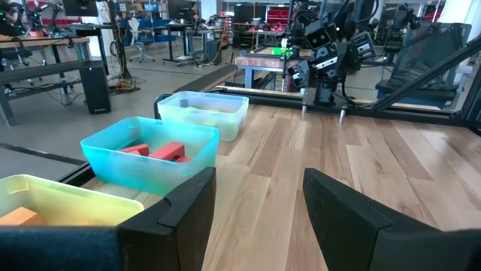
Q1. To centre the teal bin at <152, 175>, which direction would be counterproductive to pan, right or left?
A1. right

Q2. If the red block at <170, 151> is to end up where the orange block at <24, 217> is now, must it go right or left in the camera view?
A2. left

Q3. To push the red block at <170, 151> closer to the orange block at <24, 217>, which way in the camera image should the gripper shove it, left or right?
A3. left

